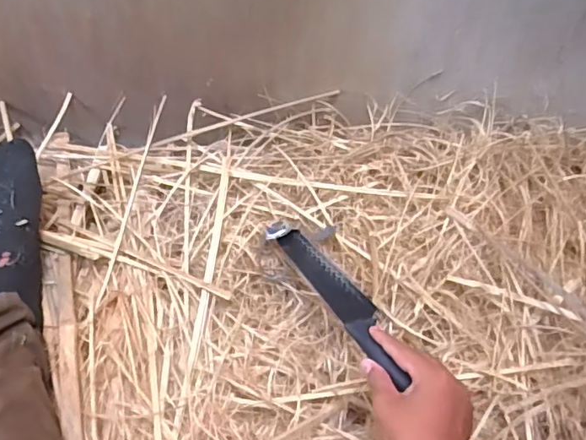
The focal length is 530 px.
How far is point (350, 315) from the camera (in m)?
0.588
